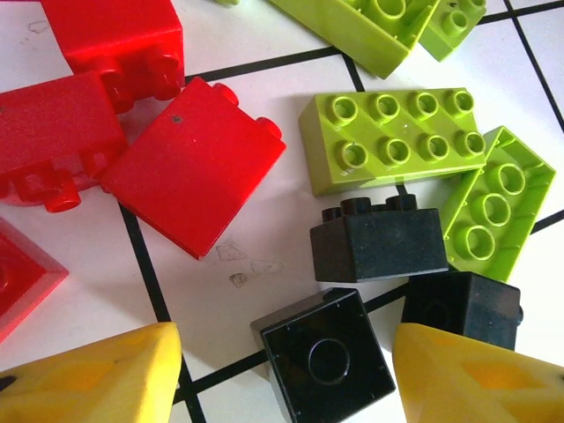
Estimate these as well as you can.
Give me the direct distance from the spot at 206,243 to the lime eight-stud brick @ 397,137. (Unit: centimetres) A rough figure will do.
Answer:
8 cm
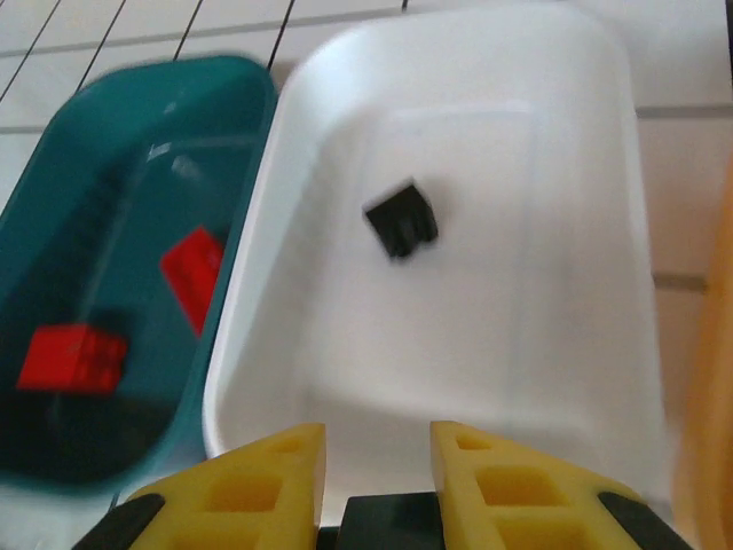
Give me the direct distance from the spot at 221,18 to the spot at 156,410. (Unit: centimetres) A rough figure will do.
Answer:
33 cm
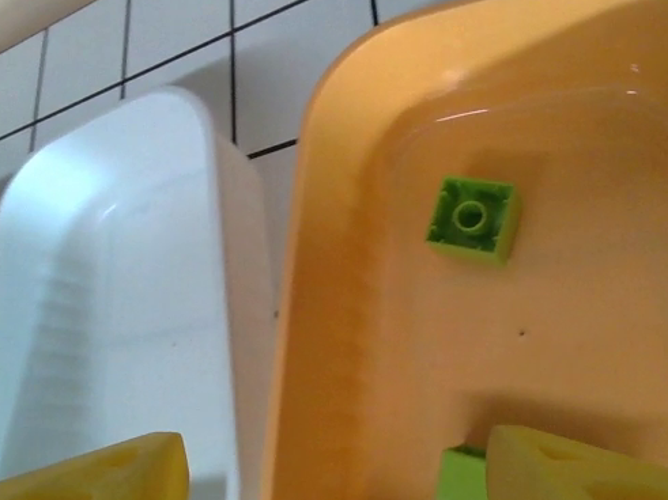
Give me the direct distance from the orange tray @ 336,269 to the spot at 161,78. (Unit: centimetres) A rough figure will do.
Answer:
23 cm
